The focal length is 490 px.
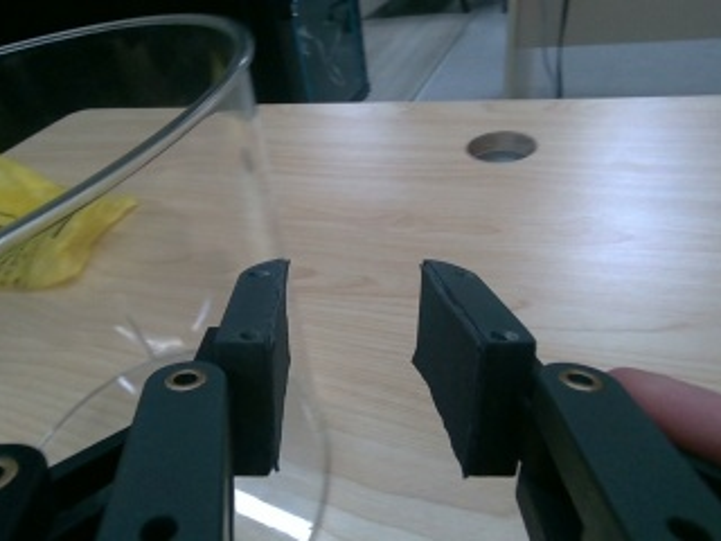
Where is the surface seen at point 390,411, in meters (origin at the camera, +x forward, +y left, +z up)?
(0.213, -0.013, -0.061)

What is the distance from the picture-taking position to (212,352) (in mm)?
74

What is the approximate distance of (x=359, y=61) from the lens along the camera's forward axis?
6.269 feet

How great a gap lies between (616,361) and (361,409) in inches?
4.34

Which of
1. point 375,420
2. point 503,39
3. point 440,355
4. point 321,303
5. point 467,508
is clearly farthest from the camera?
point 503,39

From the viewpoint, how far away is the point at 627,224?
286 mm

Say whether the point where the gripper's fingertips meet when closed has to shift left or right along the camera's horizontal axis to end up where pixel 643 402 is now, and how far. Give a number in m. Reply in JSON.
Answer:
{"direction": "right", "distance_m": 0.043}

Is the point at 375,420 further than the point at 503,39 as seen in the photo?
No

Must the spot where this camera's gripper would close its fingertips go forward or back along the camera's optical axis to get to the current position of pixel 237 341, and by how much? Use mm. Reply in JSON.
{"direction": "back", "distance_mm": 41}

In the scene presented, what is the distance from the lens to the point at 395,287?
0.272 m

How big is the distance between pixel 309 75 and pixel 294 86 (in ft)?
0.549

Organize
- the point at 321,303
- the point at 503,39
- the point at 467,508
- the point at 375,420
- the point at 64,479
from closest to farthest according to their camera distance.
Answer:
the point at 64,479 → the point at 467,508 → the point at 375,420 → the point at 321,303 → the point at 503,39

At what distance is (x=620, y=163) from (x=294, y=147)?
0.813 ft

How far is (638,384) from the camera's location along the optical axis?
7.7cm

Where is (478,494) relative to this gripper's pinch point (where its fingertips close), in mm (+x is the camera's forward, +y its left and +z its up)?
(70, -45, -75)

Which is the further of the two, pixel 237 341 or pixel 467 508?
pixel 467 508

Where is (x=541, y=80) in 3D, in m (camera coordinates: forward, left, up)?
(1.580, -0.560, 0.594)

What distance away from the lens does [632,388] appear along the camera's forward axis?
0.077 m

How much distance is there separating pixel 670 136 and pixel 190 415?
0.387 meters

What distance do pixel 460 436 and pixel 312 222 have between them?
0.263m

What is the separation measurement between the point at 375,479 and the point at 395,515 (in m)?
0.015

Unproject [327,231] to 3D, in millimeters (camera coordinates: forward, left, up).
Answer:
(322, 22, 26)

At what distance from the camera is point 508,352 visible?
73 millimetres

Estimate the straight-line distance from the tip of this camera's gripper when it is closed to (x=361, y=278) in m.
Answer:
0.169

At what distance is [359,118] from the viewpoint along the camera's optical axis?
0.452 metres

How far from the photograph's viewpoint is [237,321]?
78 millimetres

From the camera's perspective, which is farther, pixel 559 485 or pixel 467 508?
pixel 467 508
